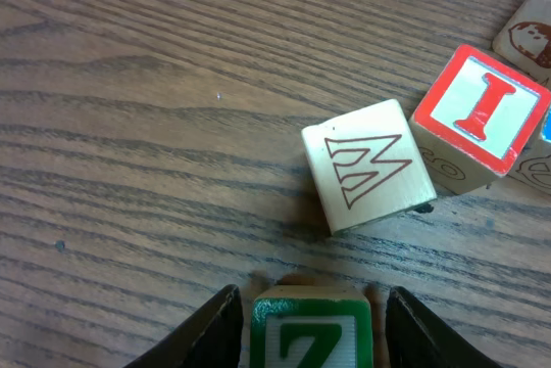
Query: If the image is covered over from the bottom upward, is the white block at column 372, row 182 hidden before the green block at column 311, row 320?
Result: no
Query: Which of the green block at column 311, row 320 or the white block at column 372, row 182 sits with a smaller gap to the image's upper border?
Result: the white block
